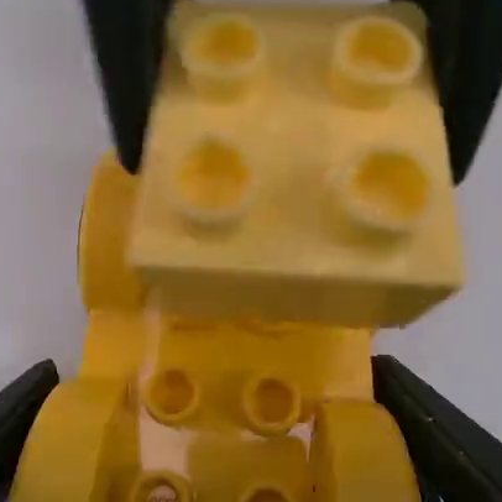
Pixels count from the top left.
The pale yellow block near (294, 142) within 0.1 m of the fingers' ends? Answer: Yes
